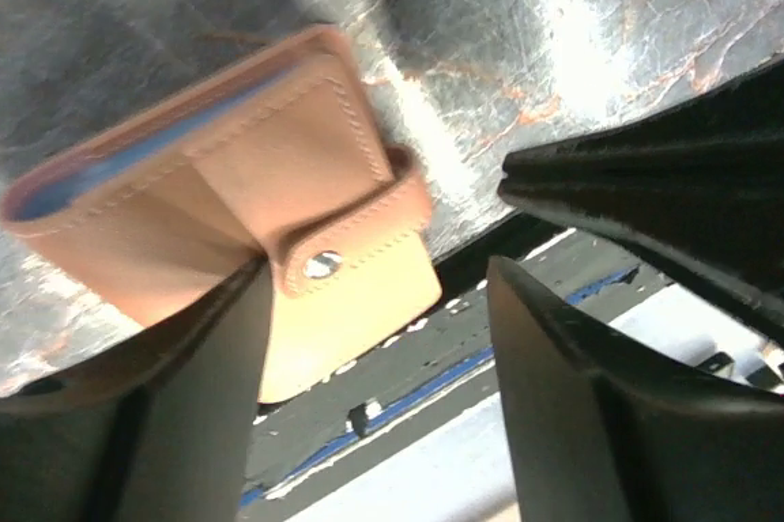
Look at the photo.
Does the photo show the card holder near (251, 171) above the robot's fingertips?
yes

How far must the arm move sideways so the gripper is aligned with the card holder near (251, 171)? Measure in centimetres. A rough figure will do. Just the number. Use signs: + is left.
+3

